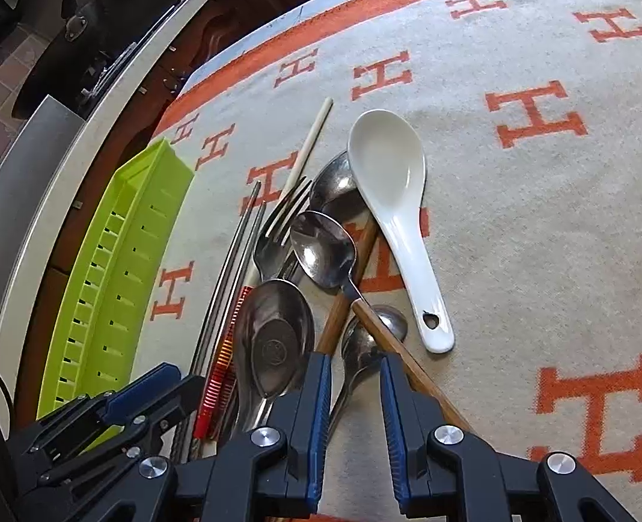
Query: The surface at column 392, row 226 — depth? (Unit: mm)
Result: 162 millimeters
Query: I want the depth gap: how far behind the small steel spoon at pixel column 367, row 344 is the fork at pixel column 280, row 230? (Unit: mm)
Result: 54 millimeters
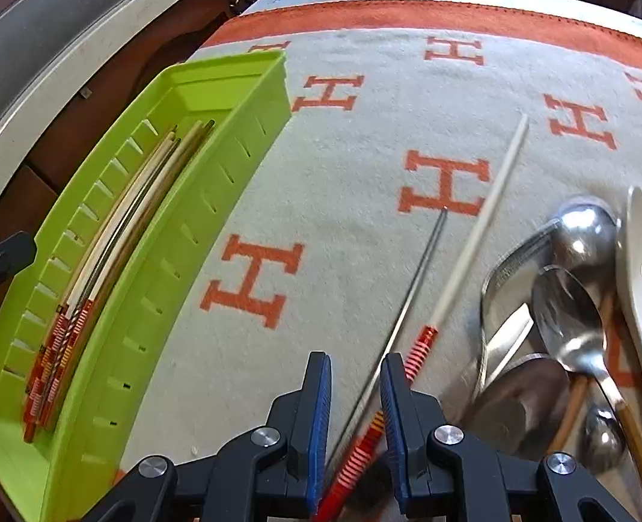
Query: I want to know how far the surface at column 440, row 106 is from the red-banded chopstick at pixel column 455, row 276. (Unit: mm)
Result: 122 millimeters
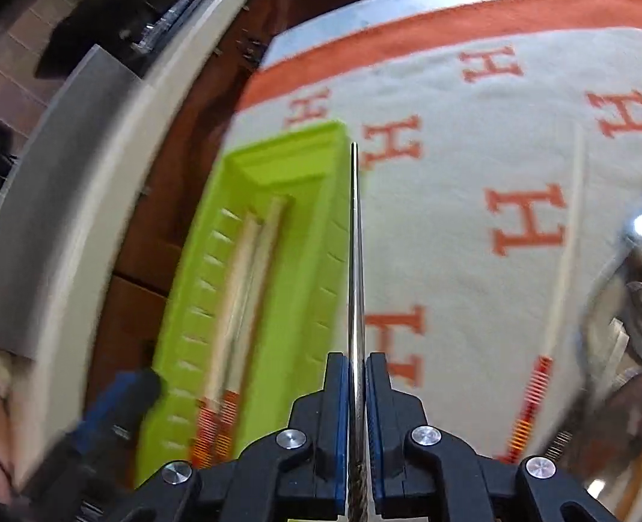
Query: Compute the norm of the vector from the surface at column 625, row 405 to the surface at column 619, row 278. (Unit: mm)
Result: 69 millimeters
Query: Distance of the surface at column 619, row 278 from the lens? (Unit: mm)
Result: 142 millimeters
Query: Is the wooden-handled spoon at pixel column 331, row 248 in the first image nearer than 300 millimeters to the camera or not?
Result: yes
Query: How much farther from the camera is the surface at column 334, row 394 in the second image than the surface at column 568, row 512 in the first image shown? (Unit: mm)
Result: 97 millimeters
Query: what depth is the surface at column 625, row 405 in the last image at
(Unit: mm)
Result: 106 millimeters
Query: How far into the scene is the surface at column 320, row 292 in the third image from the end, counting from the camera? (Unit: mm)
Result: 183 millimeters
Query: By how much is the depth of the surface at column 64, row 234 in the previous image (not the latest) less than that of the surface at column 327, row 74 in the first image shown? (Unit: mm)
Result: 77 millimeters
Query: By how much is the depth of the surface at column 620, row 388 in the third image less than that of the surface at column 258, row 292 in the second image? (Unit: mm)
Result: 71 millimeters
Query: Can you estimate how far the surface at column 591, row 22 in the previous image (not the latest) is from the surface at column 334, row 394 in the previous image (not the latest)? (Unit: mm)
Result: 424 millimeters
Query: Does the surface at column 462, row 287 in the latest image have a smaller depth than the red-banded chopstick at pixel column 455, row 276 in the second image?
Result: no
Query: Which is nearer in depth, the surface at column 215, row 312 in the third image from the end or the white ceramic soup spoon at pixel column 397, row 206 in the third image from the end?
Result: the white ceramic soup spoon at pixel column 397, row 206 in the third image from the end
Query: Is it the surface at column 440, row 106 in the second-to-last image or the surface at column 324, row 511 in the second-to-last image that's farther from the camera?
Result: the surface at column 440, row 106 in the second-to-last image
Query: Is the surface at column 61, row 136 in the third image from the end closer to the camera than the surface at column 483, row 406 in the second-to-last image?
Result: no
